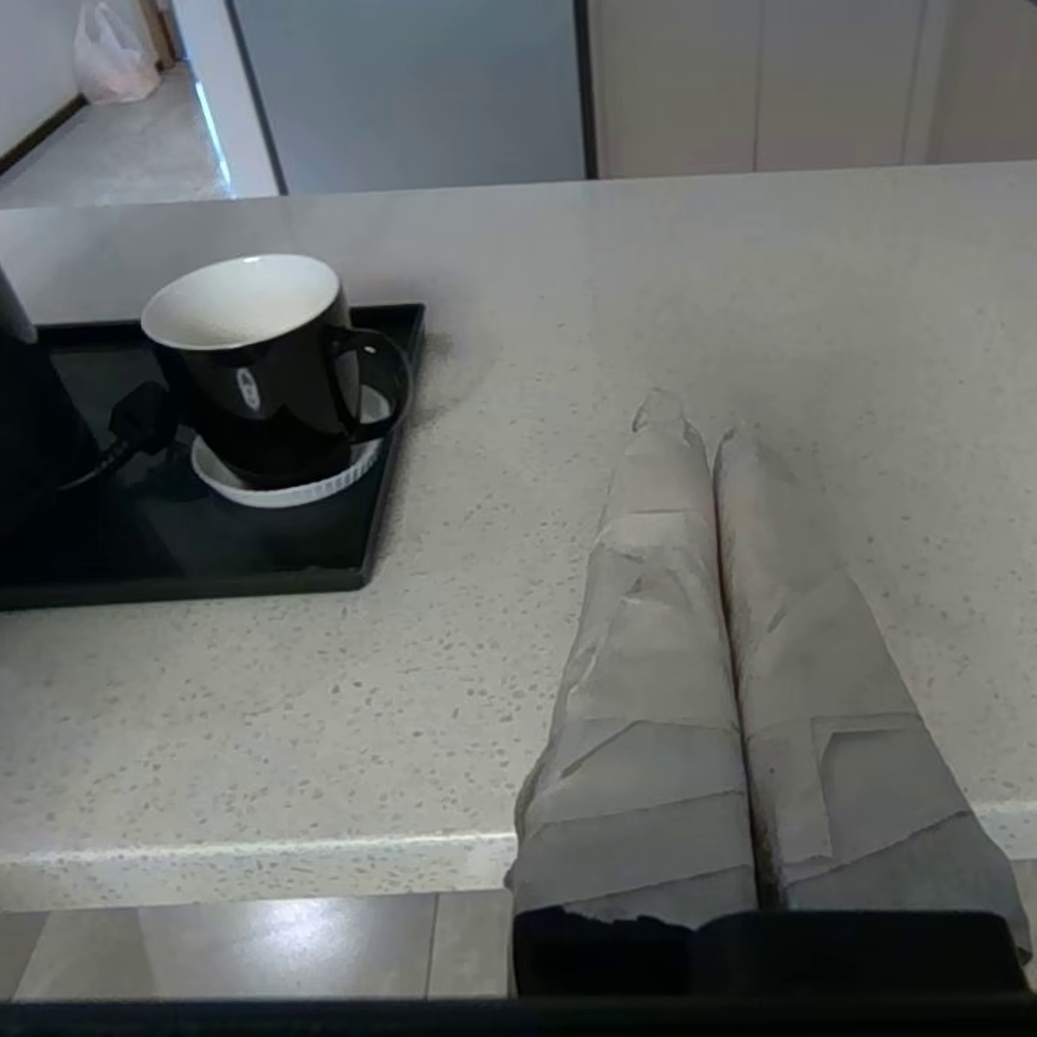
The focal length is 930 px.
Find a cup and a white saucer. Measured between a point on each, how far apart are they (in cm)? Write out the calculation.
Cup: at (262, 350), depth ~ 39.9 cm
White saucer: at (295, 494), depth ~ 44.3 cm
Gap across the image ~ 6.1 cm
Depth gap = 44.3 - 39.9 = 4.4 cm
Straight-line distance = sqrt(gap across the image**2 + depth gap**2) = sqrt(6.1**2 + 4.4**2) = 7.5 cm
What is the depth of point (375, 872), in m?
0.332
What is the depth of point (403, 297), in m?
0.584
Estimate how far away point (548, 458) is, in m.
0.468
